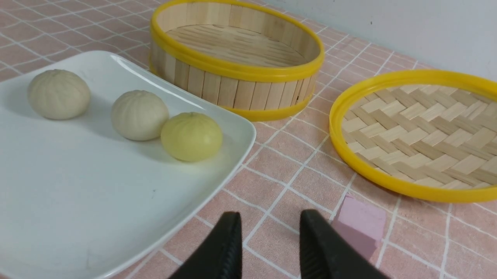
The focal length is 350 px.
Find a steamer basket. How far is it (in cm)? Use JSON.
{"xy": [237, 90], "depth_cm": 38.7}
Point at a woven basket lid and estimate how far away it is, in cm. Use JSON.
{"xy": [423, 131], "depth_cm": 41.8}
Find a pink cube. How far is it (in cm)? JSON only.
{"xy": [361, 223], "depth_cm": 26.7}
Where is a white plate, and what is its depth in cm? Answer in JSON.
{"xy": [77, 185], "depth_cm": 29.0}
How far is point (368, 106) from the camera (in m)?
0.456
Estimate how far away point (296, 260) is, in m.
0.271
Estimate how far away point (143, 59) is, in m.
0.489
